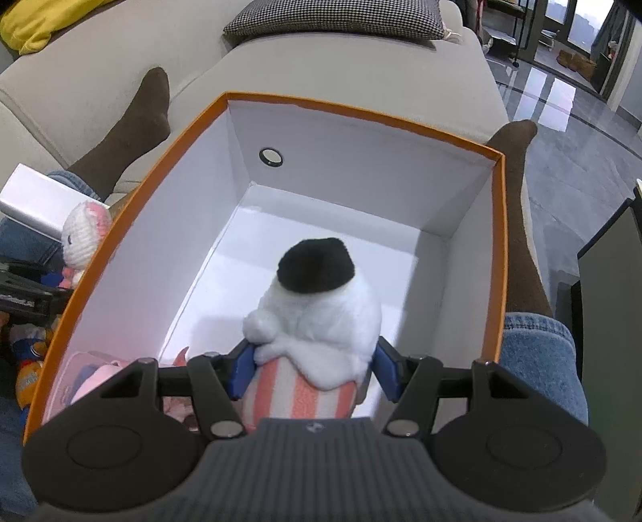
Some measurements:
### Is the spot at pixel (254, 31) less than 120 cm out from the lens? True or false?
True

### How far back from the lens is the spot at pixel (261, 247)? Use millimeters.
269 mm

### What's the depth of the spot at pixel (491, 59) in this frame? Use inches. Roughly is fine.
47 in

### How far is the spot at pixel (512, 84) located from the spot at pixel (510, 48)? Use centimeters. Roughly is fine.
30 cm

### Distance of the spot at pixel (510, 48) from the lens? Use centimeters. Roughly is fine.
106 cm

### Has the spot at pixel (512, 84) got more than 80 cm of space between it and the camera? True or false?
True

